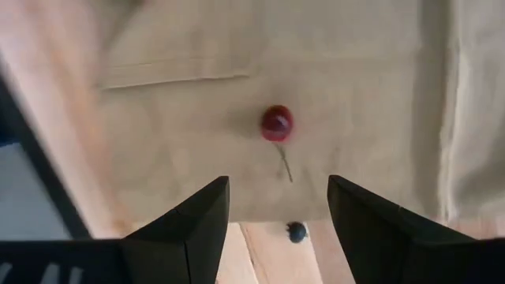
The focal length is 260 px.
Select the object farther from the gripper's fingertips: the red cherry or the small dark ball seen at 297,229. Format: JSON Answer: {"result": "small dark ball"}
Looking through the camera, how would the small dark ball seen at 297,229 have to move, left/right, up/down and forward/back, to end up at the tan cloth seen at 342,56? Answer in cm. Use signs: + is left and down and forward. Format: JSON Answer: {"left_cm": -2, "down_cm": -12, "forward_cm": -4}
